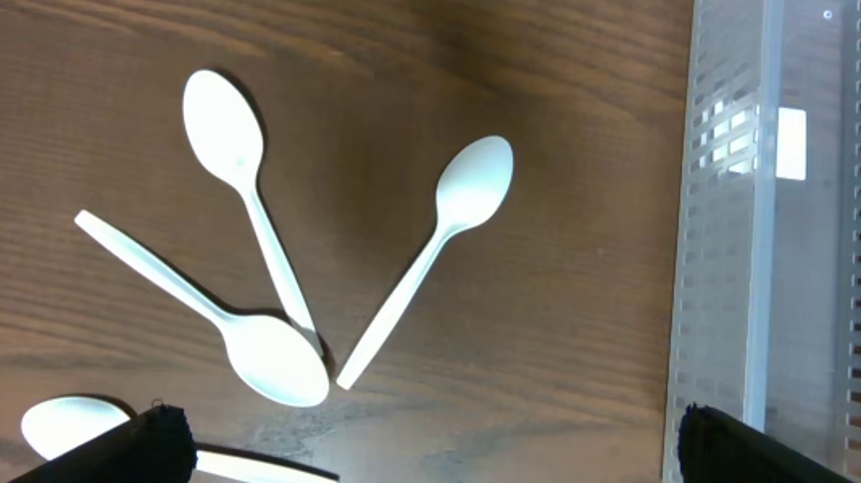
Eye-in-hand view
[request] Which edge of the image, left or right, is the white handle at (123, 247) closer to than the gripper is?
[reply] left
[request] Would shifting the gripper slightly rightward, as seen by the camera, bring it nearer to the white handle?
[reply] no
